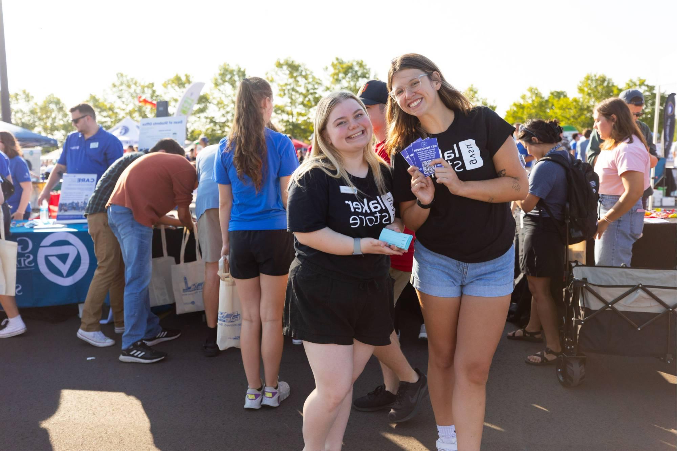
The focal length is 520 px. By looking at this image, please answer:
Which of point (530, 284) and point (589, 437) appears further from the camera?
point (530, 284)

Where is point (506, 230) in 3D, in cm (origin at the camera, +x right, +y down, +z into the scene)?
(72, 2, 221)

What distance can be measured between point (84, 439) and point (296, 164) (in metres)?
1.94

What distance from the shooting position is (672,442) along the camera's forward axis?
275 centimetres

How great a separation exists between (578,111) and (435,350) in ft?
149

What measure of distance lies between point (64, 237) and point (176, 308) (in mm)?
1371

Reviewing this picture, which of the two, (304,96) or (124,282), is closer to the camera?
(124,282)

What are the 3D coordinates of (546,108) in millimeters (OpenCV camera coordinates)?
(20049, -11238, 49812)

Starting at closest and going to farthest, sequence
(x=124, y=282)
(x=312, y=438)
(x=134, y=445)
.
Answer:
(x=312, y=438) → (x=134, y=445) → (x=124, y=282)

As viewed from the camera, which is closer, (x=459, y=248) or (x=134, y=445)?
(x=459, y=248)

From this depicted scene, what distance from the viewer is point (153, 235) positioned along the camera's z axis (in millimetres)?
4816

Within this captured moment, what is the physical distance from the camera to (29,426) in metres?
2.98

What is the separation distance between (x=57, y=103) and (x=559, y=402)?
60700mm

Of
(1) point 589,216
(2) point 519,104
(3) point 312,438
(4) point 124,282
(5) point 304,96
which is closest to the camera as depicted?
(3) point 312,438

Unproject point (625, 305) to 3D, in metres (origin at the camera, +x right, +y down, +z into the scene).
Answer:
(1.83, 0.51, 3.30)

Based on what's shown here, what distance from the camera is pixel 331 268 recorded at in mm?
2051

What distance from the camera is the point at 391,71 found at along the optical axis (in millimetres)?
2215

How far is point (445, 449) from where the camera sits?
252 cm

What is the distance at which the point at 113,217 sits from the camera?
3.98 m

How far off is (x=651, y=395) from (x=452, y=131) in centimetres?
247

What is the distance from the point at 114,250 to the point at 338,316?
115 inches

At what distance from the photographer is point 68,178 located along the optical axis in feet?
17.5

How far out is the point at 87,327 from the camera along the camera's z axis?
4344 millimetres
